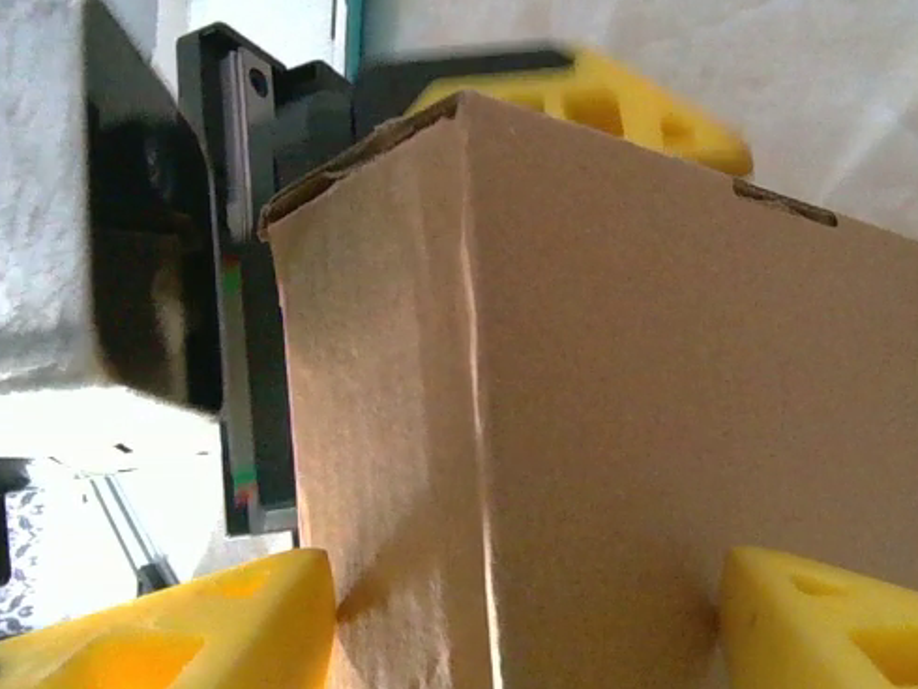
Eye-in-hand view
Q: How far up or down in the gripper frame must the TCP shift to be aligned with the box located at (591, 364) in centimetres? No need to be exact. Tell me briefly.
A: Approximately 3 centimetres up.
